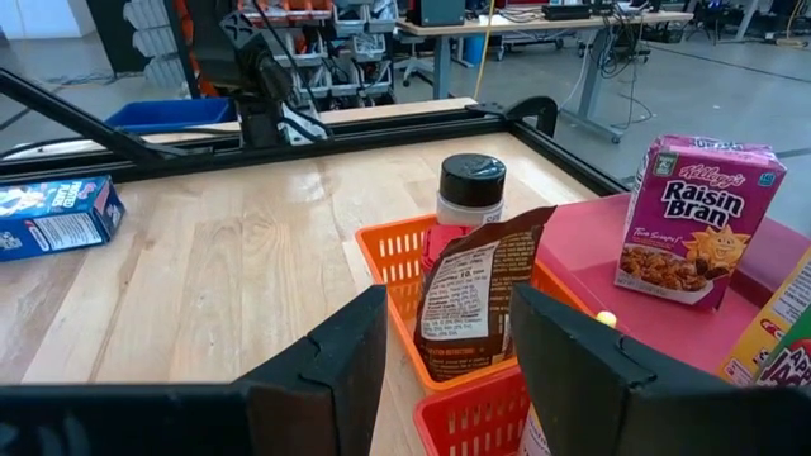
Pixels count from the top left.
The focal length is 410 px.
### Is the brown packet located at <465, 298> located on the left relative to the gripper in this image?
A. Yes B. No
B. No

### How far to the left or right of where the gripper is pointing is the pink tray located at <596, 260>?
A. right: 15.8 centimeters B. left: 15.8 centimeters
A. right: 15.8 centimeters

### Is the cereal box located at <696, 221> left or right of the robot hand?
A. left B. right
B. right

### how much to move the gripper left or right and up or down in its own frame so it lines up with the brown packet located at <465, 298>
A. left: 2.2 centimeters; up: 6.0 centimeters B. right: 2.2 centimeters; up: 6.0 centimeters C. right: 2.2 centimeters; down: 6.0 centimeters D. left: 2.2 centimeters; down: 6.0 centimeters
C. right: 2.2 centimeters; down: 6.0 centimeters

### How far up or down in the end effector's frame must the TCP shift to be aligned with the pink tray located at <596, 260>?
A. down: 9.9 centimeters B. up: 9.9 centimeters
A. down: 9.9 centimeters

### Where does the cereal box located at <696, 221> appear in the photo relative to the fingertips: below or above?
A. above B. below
A. above

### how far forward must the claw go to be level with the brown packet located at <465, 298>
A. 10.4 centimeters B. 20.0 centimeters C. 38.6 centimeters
A. 10.4 centimeters

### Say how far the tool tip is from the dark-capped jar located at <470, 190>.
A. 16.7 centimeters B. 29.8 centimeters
A. 16.7 centimeters

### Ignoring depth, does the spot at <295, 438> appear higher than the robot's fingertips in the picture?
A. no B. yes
A. no

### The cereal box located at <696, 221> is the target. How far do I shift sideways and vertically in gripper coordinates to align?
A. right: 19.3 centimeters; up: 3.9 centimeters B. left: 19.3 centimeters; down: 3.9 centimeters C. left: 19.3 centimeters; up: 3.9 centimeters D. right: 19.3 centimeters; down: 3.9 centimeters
D. right: 19.3 centimeters; down: 3.9 centimeters

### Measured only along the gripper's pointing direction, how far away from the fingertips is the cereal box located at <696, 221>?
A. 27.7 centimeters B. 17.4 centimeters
B. 17.4 centimeters

